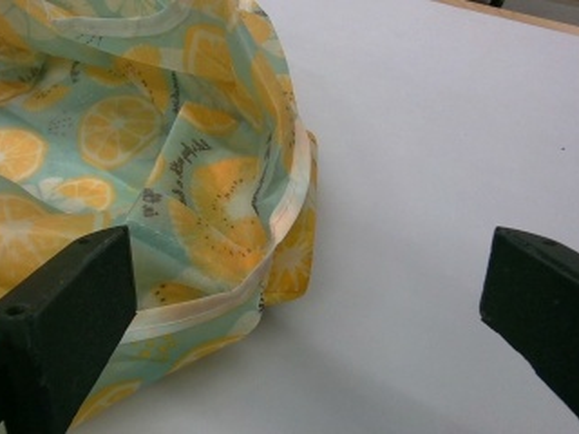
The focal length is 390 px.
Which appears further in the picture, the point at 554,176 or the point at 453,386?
the point at 554,176

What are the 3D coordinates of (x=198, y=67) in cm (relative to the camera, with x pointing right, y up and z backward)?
(-3.8, 6.2, -16.2)

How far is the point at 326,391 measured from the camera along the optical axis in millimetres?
142

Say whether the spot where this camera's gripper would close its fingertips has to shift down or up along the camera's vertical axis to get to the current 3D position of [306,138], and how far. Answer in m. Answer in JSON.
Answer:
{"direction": "up", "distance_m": 0.038}

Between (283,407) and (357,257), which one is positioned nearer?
(283,407)

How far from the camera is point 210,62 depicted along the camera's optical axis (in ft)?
0.514

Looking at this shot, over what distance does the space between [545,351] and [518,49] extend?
320mm

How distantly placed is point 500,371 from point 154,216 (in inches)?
5.50

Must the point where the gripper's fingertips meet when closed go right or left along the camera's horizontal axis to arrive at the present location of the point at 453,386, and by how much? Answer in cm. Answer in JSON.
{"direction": "right", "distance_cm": 5.7}

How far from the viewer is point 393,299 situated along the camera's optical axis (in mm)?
169

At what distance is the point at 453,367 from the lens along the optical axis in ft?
0.499

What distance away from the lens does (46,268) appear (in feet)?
0.229

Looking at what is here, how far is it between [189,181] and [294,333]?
7.2 centimetres

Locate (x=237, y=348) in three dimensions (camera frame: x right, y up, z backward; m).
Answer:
(-0.020, -0.050, -0.150)

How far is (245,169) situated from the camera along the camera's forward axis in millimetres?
162

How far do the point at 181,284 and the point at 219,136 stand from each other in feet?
0.253

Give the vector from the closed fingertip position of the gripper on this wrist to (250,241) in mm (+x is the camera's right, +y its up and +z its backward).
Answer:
(-18, 0, -28)

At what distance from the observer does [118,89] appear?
22.0 cm

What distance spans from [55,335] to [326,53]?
11.15 inches

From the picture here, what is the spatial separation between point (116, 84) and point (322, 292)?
0.548 ft

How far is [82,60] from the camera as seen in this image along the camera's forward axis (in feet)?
0.720

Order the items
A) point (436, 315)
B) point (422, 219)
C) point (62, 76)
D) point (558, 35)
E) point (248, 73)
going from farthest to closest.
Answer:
point (558, 35) > point (62, 76) > point (422, 219) > point (436, 315) > point (248, 73)

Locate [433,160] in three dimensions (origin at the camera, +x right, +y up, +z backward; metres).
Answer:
(0.082, 0.033, -0.229)

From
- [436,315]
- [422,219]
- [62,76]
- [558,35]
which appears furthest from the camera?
[558,35]

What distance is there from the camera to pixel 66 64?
0.759 ft

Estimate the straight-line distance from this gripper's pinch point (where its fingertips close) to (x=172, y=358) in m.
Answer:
0.052

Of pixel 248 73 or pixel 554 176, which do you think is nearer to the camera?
pixel 248 73
